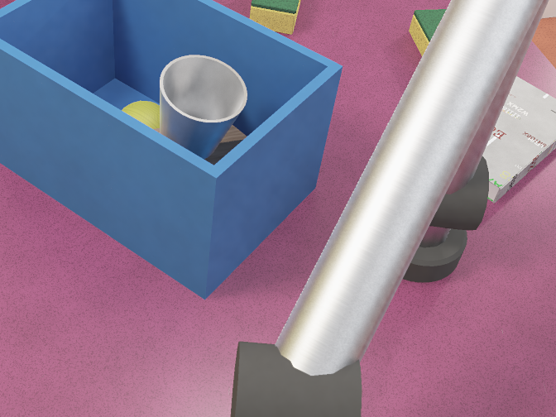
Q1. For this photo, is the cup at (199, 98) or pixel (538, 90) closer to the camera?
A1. The cup at (199, 98) is closest.

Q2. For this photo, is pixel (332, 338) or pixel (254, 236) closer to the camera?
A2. Pixel (332, 338) is closest.

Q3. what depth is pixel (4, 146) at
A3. Maybe 851 mm.

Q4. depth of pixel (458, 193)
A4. I'd estimate 767 mm.

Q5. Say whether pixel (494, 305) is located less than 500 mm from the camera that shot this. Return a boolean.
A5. false

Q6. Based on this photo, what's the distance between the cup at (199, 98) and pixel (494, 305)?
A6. Roughly 362 mm.

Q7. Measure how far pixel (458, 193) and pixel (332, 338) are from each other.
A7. I get 283 mm.

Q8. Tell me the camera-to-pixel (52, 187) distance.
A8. It's 841 mm away.

